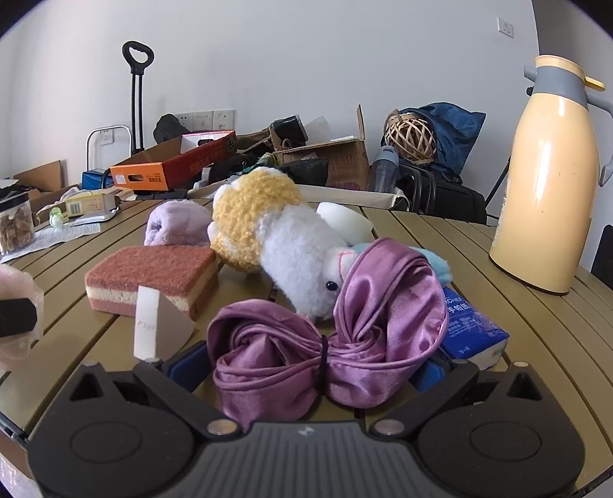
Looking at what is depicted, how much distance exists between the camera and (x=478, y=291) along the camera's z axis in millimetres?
260

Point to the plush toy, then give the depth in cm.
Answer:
[280, 233], 16.9 cm

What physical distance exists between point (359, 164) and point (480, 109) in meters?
0.764

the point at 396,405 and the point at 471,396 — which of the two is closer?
the point at 471,396

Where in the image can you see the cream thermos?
(548, 184)

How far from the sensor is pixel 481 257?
35.4 cm

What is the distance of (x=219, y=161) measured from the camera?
0.749 meters

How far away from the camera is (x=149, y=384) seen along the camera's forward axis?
6.9 centimetres

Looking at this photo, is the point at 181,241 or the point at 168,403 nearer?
the point at 168,403

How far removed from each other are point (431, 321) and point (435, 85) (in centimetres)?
118.5

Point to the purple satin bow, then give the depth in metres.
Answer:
[358,357], 0.115 metres

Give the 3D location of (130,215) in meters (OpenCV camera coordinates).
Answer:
(-0.334, -0.114, 0.450)

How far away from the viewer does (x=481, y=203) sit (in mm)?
724

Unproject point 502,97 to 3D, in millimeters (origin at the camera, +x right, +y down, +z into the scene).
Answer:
(854, -786, 849)

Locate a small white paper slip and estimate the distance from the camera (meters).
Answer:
(147, 321), 0.143 meters

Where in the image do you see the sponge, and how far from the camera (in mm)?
(153, 276), 182 mm

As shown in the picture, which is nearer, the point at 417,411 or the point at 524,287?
the point at 417,411

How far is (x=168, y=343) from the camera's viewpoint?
0.152 metres

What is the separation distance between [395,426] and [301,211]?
0.472ft

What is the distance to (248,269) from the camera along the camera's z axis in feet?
0.747

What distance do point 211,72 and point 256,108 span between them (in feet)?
0.849

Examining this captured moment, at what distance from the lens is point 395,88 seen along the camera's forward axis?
0.890 m
